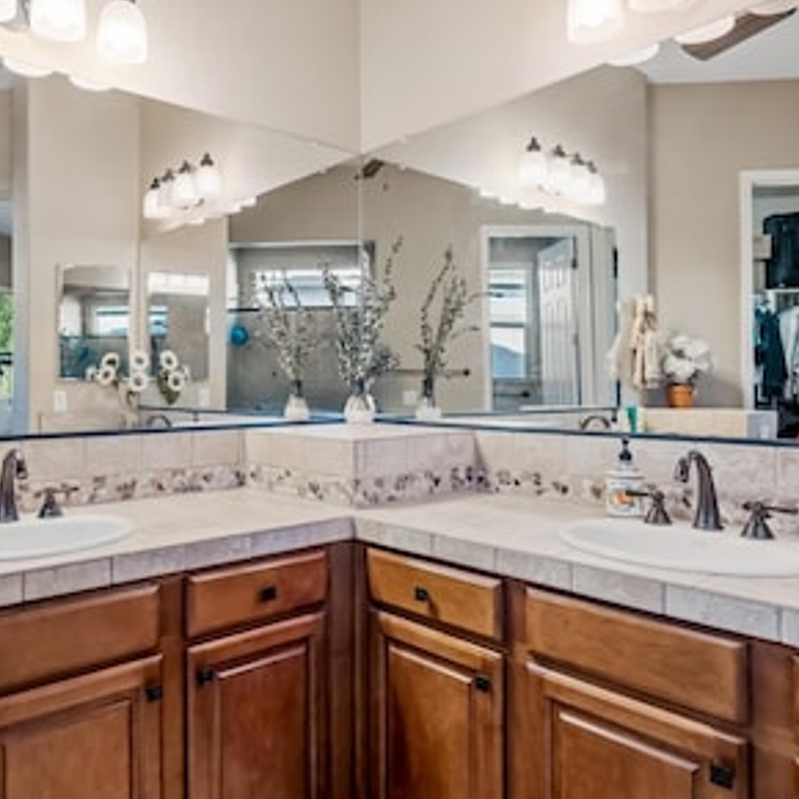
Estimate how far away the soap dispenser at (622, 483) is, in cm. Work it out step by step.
Opposite edges: (626, 438), (623, 516)
Physical size: about 19.1 cm
Apparent size = sqrt((626 - 623)^2 + (516 - 438)^2) = 78 px
Focal length: about 760 px
Distance = focal length * physical size / apparent size = 760 * 19.1 / 78 = 186.1 cm
